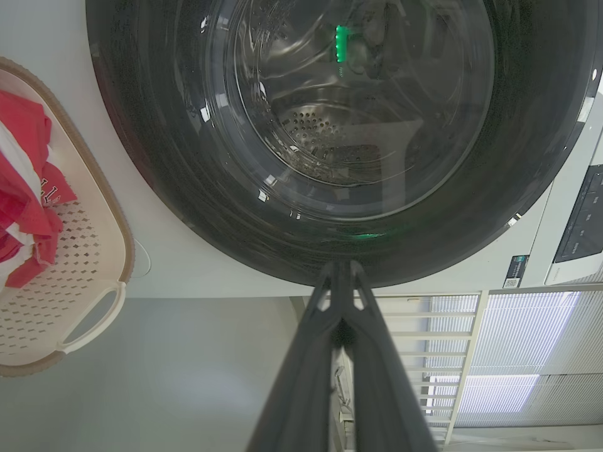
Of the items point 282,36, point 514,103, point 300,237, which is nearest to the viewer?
point 514,103

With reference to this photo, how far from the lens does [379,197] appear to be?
1.295 ft

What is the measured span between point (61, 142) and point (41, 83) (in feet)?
0.230

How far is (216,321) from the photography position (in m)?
0.995

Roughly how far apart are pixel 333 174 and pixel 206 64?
0.627 ft

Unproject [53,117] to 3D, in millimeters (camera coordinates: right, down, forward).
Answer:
(-296, -130, 394)

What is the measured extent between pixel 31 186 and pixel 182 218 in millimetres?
148

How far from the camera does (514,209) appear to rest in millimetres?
324

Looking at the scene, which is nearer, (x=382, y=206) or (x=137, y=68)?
(x=137, y=68)

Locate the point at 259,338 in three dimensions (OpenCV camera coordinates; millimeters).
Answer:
(-178, 483, 1312)

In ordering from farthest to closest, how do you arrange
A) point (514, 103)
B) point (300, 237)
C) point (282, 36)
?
point (300, 237) > point (282, 36) > point (514, 103)

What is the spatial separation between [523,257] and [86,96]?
0.616 m

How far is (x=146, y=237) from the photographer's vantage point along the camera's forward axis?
50.2 centimetres

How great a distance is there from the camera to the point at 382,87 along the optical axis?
342mm

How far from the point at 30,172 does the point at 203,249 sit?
225mm

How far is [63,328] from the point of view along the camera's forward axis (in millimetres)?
391

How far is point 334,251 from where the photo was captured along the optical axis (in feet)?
1.346

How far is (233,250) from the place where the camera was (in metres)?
0.428

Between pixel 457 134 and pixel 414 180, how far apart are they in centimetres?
7.2

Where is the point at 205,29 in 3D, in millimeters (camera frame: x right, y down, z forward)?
(-98, -203, 329)

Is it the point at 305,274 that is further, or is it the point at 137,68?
the point at 305,274

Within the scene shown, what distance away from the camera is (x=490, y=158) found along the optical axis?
316 mm
